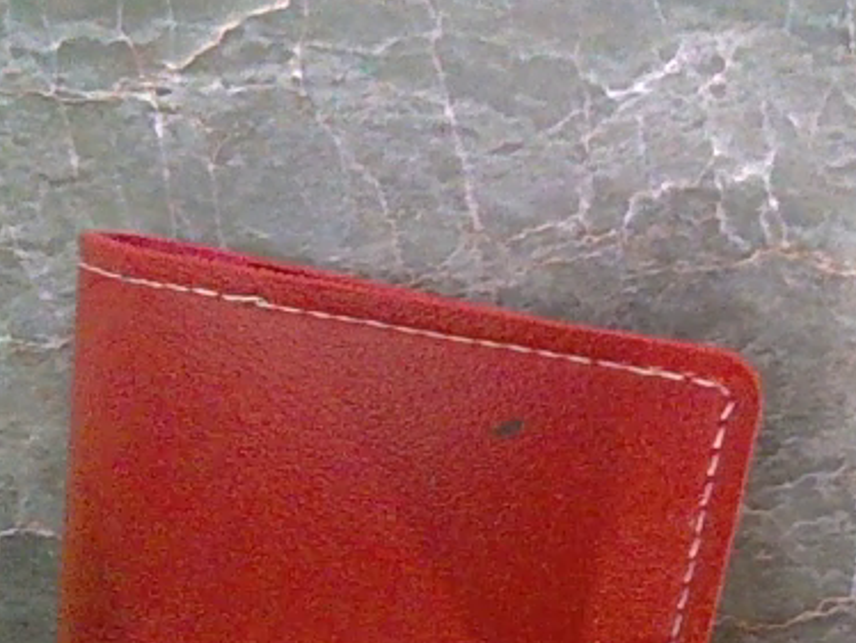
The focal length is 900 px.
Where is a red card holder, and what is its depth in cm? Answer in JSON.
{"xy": [381, 516], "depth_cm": 9.4}
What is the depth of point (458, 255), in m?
0.105
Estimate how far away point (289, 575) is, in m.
0.097
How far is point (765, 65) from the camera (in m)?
0.096
